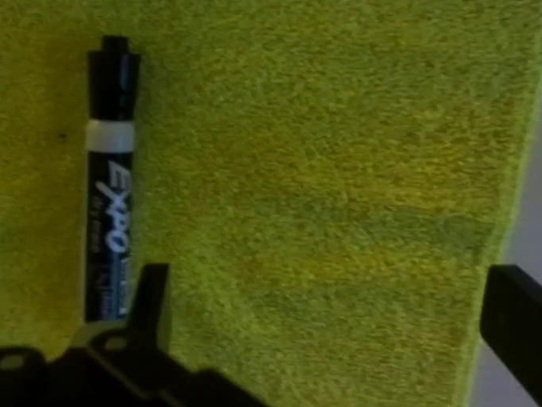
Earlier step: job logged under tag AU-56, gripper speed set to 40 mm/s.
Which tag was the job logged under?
AU-56
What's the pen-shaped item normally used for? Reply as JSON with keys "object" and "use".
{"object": "marker", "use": "writing on whiteboards"}
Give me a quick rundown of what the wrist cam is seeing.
A black Expo marker with a white band is lying on a yellow-green cloth, over on the left side. Dark gripper fingers show at the lower left and right edges. A plain greyish surface is visible past the cloth's right edge.
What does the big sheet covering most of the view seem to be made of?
Fuzzy woven fabric, like terry cloth
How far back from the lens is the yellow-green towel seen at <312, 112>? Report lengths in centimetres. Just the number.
20.7
